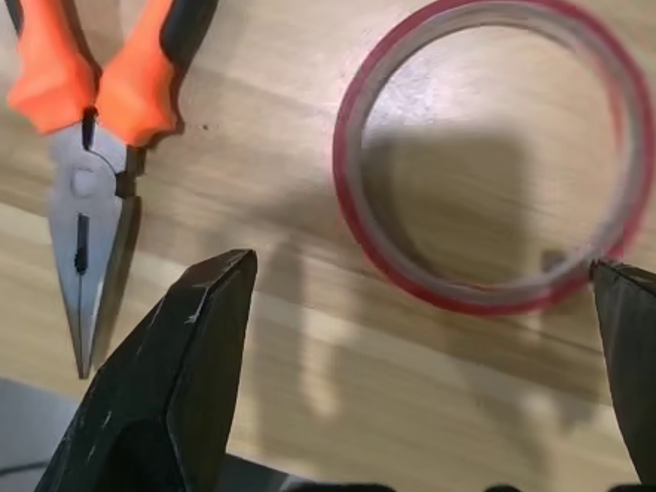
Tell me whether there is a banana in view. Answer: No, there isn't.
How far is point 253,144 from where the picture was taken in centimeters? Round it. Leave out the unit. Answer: 18
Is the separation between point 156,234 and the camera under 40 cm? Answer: yes
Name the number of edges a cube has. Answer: A cube has twelve edges.
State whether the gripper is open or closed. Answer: The gripper is open.
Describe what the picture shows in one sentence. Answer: Two dark gripper fingers are above a light wooden surface holding a red-edged ring that looks like a roll of tape and a pair of long-nose pliers with orange and black handles.
